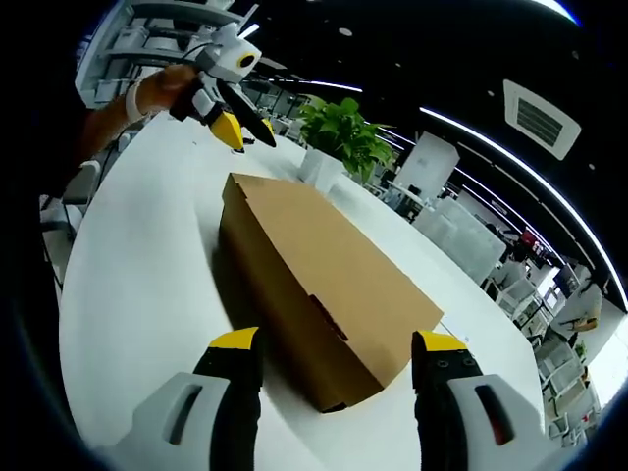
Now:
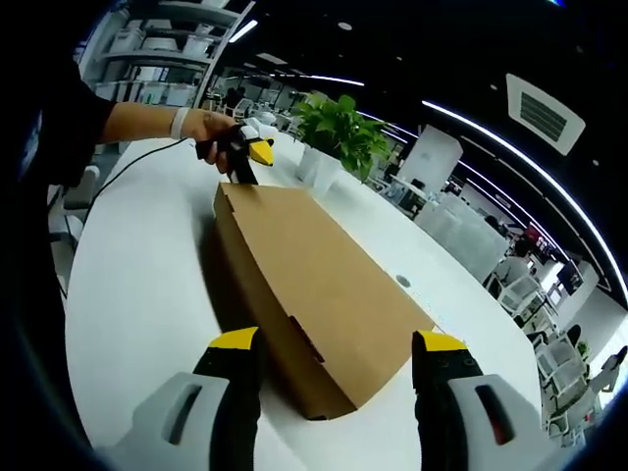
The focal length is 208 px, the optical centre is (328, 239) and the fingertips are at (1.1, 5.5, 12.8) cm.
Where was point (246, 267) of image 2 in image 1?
[261, 254]
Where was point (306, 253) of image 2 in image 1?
[321, 241]
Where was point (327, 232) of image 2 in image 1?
[337, 223]
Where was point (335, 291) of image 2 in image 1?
[351, 277]
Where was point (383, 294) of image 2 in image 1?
[395, 285]
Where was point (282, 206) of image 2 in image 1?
[292, 197]
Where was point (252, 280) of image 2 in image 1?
[268, 266]
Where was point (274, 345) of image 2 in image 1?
[288, 332]
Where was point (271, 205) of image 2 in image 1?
[282, 195]
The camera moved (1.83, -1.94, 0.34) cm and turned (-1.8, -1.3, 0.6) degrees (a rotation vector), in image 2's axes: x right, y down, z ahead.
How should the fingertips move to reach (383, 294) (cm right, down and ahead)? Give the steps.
Same point in image 1: (395, 285)
Lens distortion: small
Without the rotation = (395, 285) rotated by (1.8, 1.3, -0.6) degrees = (400, 278)
Shift in x = 400 - 383 = 17 px
Pixels from centre = 400 - 328 = 72 px
Depth = (focal length · move right - pixels from centre · move ahead) / shift = (208 · 1.83 - 72 · 0.34) / 17 = (380.64 - 24.48) / 17 = 356.16 / 17 = 21.0 cm
Right of the camera ≈ 5.8 cm
Down from the camera ≈ 5.9 cm
Offset = (right, down, depth) - fingertips = (5.8, 5.9, 21.0) - (1.1, 5.5, 12.8) = (4.7, 0.4, 8.2) cm
Between the fingers? no
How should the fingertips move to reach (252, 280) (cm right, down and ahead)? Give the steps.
Same point in image 1: (268, 266)
Lens distortion: too large to triangulate
Estimated depth ≈ 17.9 cm
Right of the camera ≈ -7.0 cm
Down from the camera ≈ 3.8 cm
Offset = (right, down, depth) - fingertips = (-7.0, 3.8, 17.9) - (1.1, 5.5, 12.8) = (-8.1, -1.7, 5.1) cm
Between the fingers? no
